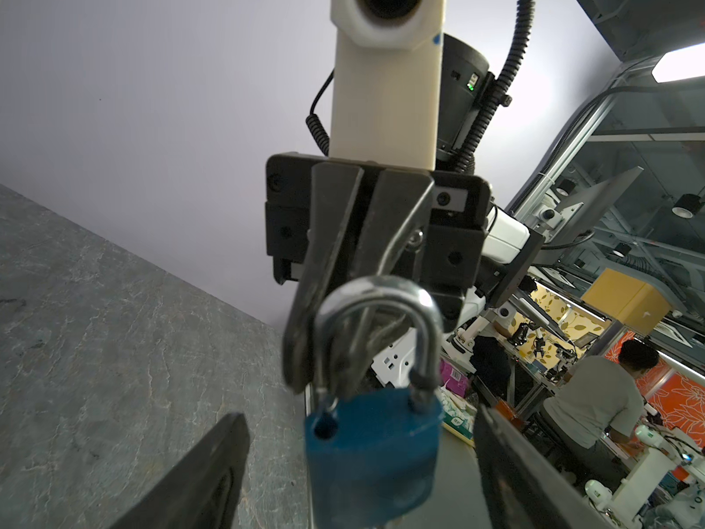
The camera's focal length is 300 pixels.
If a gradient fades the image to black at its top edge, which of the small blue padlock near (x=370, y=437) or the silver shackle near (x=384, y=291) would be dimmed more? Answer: the silver shackle
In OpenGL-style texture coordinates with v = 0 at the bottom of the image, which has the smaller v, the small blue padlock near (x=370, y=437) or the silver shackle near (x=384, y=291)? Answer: the small blue padlock
